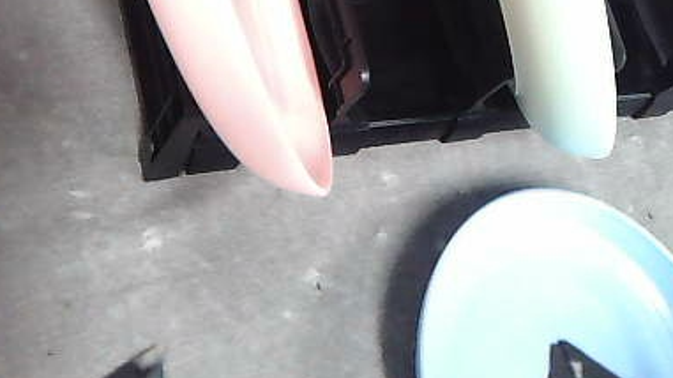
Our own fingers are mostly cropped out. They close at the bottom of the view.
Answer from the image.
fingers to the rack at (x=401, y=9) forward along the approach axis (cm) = 33
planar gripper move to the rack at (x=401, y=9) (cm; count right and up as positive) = (+2, +1)
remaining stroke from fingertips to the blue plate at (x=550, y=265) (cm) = 28
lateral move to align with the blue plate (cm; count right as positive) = +10
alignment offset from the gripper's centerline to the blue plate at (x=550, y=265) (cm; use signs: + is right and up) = (+10, -12)
